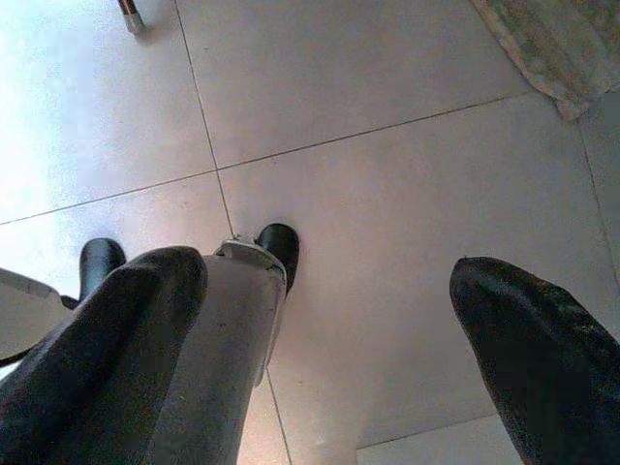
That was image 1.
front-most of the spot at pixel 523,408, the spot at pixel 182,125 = The spot at pixel 523,408.
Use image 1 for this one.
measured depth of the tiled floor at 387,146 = 24.0 inches.
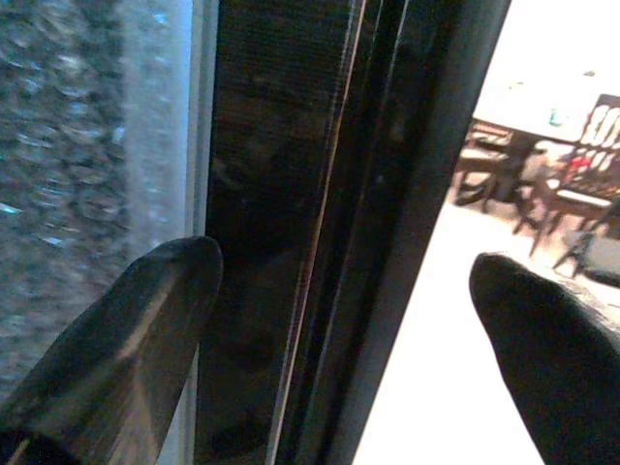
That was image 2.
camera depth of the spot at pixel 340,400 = 5.4 inches.
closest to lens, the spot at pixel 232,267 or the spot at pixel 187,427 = The spot at pixel 232,267.
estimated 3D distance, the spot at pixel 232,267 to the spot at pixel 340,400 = 2.7 inches.
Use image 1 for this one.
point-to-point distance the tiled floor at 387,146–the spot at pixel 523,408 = 22.3 inches.
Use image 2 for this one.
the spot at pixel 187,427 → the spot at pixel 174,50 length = 4.4 inches.
